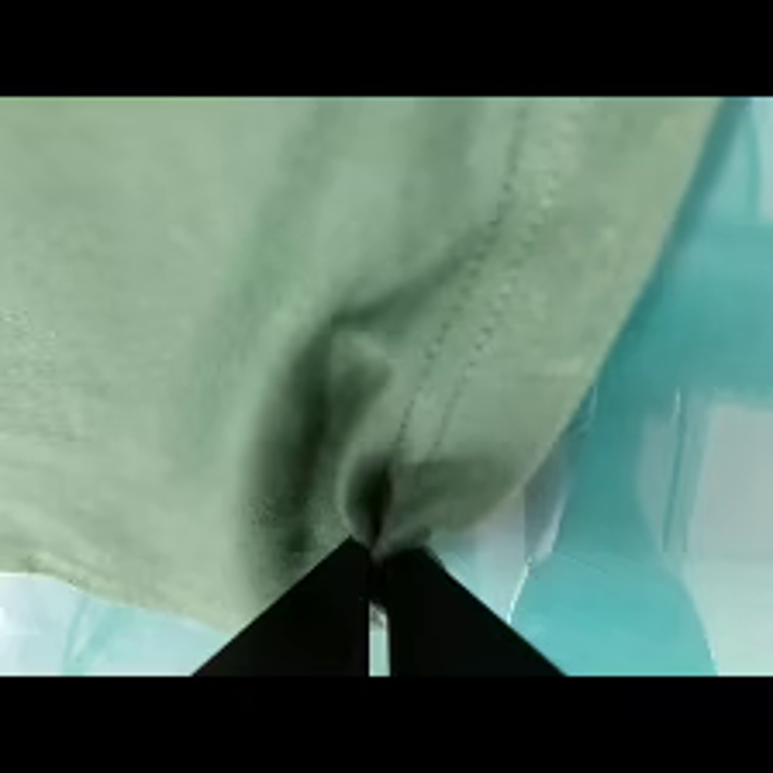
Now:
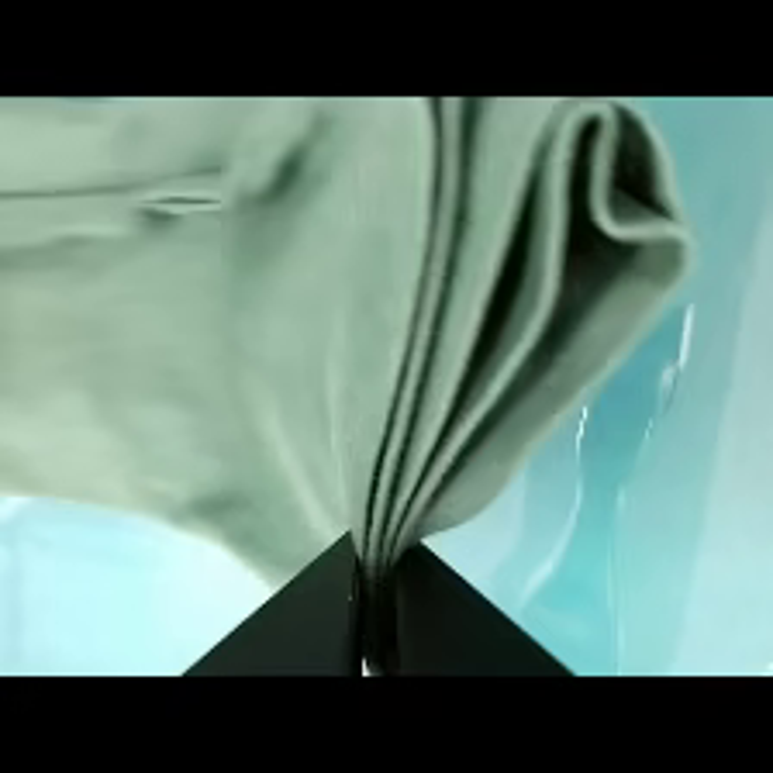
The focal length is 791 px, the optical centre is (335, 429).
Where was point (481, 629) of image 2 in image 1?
on the gripper
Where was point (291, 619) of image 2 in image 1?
on the gripper
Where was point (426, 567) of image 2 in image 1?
on the gripper
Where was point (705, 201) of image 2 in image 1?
out of view
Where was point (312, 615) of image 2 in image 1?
on the gripper
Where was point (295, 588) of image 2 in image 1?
on the gripper
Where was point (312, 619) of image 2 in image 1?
on the gripper
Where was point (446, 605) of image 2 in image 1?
on the gripper
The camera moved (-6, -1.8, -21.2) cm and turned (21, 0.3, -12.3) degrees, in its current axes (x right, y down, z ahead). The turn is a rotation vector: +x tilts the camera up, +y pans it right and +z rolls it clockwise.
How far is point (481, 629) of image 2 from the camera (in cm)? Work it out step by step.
Match in image 1: it moves with the camera, so can't triangulate
Estimated depth ≈ 11.9 cm
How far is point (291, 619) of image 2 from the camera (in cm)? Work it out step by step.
Match in image 1: it moves with the camera, so can't triangulate
Estimated depth ≈ 12.3 cm
